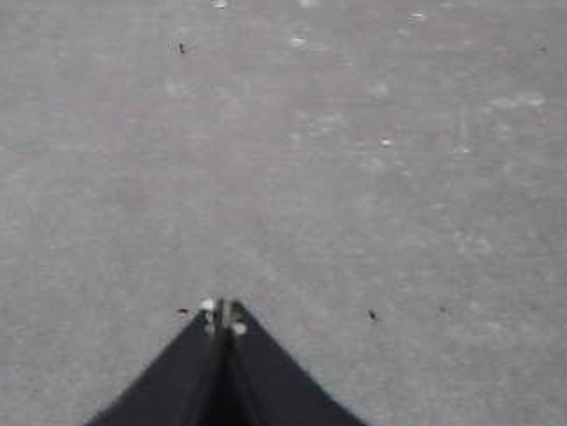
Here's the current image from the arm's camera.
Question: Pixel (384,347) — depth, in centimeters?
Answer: I'd estimate 30 centimeters.

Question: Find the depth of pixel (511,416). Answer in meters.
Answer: It's roughly 0.28 meters from the lens.

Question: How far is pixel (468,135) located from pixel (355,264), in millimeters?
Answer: Estimated: 133 millimeters.

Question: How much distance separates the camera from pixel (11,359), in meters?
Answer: Depth: 0.28 meters.

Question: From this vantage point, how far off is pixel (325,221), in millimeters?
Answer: Estimated at 361 millimeters.

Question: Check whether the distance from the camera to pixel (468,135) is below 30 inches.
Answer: Yes

